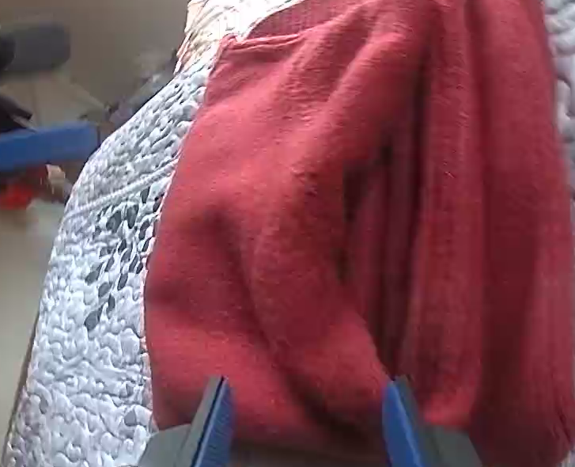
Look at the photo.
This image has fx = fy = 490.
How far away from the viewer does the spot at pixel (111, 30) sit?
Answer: ~2274 millimeters
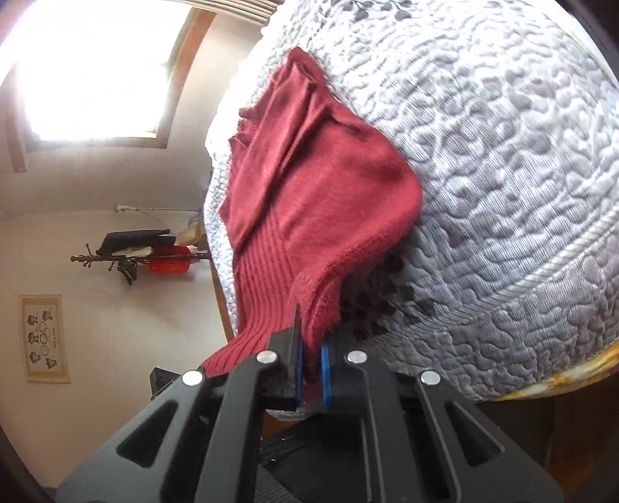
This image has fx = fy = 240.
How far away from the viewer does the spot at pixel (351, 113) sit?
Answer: ~257 millimeters
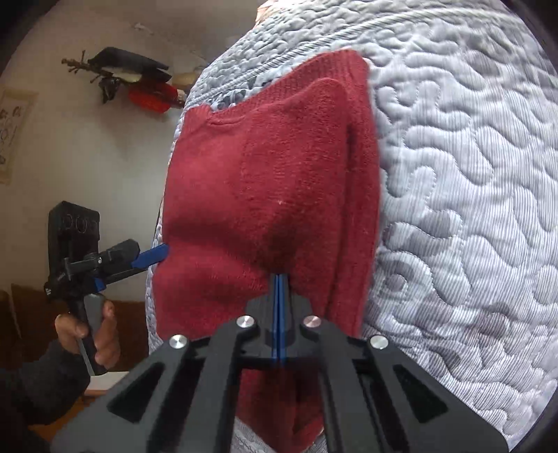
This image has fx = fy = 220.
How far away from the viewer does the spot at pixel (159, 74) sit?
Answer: ~1227 millimeters
